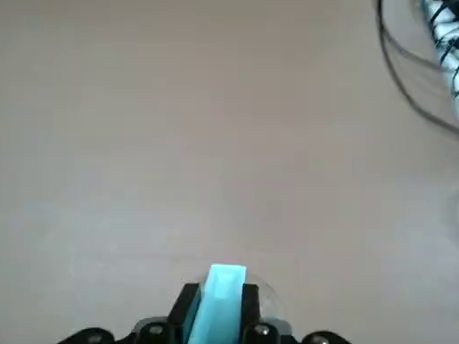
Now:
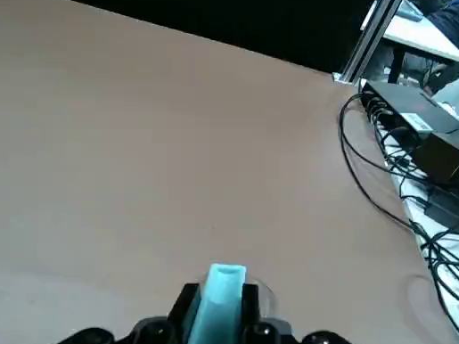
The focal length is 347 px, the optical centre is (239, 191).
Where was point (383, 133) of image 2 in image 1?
[435, 6]
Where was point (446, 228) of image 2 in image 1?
out of view
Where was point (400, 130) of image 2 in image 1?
[457, 0]
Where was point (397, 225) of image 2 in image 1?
[446, 133]
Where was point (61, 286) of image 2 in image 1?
[121, 264]
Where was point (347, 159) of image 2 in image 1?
[387, 57]
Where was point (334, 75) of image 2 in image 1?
out of view
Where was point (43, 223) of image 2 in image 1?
[89, 206]
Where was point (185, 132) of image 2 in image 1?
[202, 68]
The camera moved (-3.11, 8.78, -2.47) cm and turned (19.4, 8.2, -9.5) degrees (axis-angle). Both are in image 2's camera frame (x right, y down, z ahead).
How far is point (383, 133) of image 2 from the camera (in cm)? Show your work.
Match in image 1: (435, 6)
Lens distortion: small
With the camera's turn undone = (435, 6) rotated by (-19.4, -8.2, 9.5) degrees = (374, 169)
Shift in y = 169 - 133 = 36 px
Pixels from centre = 169 - 191 = -22 px
Depth = (focal length * move down - pixels from centre * move ahead) / shift = (347 * 8.78 - (-22) * (-2.47)) / 36 = (3046.66 - 54.34) / 36 = 2992.32 / 36 = 83.1 cm
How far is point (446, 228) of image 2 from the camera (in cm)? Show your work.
Match in image 1: out of view, so can't triangulate
Depth by eye ≈ 65.1 cm
